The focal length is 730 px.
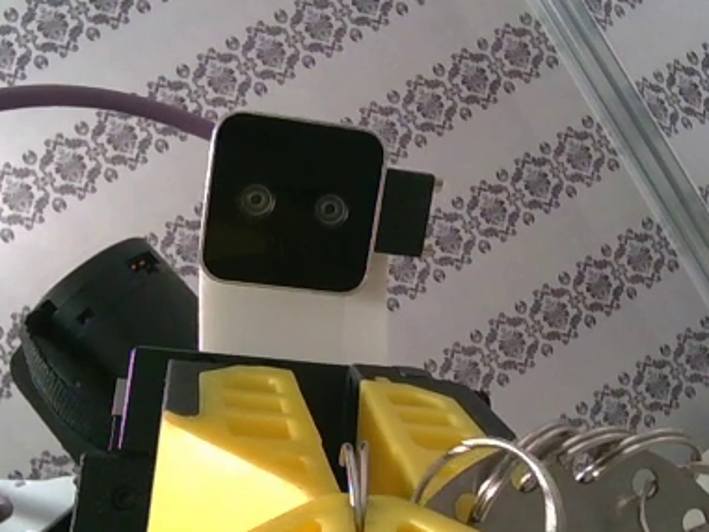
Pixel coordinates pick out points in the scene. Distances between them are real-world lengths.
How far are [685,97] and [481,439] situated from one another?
2.356 ft

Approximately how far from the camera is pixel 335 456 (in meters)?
0.171

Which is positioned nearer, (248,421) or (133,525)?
(248,421)

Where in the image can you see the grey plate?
(659, 519)

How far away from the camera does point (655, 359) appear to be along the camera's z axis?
0.829m

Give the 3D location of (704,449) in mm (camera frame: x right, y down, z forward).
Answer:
(400, 209, 831)

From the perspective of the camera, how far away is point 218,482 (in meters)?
0.107

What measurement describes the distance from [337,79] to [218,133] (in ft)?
2.077

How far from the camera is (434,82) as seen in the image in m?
0.802

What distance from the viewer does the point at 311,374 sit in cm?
17.5

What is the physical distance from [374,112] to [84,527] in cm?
66.8

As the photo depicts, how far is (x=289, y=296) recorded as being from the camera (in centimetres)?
18.7

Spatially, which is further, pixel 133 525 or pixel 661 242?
pixel 661 242

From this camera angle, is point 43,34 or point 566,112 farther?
point 566,112

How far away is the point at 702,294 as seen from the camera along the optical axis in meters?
0.838

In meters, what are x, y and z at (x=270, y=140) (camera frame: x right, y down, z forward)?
(-0.020, -0.031, 0.178)

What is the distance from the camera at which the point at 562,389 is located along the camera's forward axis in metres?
0.814

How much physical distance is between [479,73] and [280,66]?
220 millimetres
